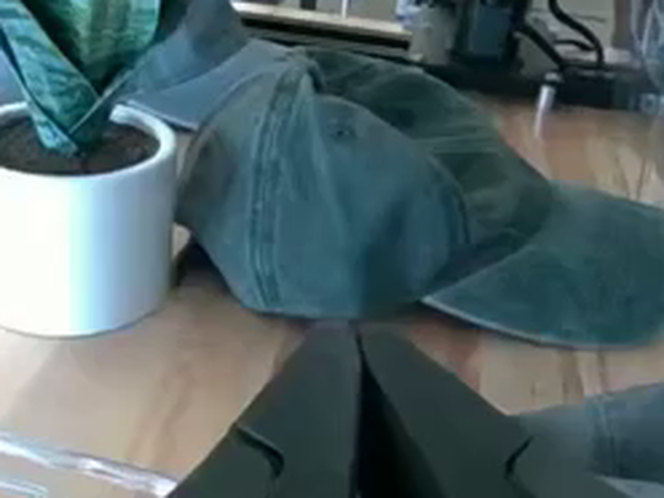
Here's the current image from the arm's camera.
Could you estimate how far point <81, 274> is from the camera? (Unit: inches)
14.4 inches
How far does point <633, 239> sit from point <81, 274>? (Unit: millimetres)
260 millimetres
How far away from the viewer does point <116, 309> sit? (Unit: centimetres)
38.2 centimetres
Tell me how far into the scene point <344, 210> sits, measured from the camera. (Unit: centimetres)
37.7 centimetres
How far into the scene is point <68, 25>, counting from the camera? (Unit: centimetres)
31.7 centimetres
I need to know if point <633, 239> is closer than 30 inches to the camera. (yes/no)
Yes
